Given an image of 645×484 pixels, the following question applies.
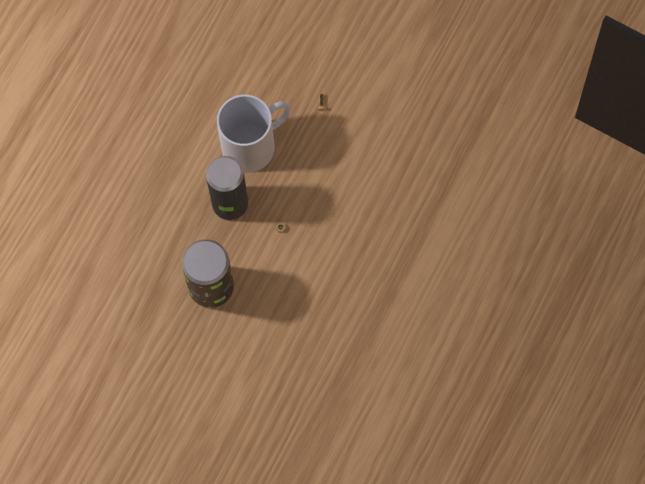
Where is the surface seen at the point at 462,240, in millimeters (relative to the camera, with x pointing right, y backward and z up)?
(203, -2866, 2)

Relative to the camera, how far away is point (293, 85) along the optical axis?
9.661ft

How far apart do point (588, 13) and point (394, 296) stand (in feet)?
1.745

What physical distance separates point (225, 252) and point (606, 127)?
0.564 meters

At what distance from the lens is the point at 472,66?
295.0cm

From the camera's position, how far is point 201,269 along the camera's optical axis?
2.732 metres

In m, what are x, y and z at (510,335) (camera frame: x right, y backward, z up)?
(0.268, -2.822, -0.134)

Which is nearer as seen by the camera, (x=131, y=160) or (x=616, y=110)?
(x=616, y=110)

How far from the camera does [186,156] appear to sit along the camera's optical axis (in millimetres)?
2913

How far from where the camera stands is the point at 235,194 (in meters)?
2.781

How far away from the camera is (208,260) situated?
8.974ft

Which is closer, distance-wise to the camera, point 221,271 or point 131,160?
point 221,271

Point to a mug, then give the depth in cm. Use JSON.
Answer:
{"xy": [249, 130], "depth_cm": 292.0}

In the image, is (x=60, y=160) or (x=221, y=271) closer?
(x=221, y=271)

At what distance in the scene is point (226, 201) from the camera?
2.797 m

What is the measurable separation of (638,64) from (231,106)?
24.05 inches

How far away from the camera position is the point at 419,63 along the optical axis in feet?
9.688

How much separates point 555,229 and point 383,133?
0.290 meters
